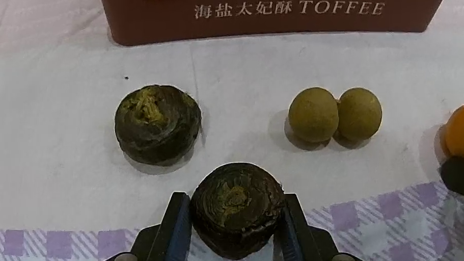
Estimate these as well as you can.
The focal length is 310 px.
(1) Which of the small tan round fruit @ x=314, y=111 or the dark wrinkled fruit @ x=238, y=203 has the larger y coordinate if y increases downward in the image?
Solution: the dark wrinkled fruit
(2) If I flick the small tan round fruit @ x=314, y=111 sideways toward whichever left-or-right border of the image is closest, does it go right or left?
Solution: right
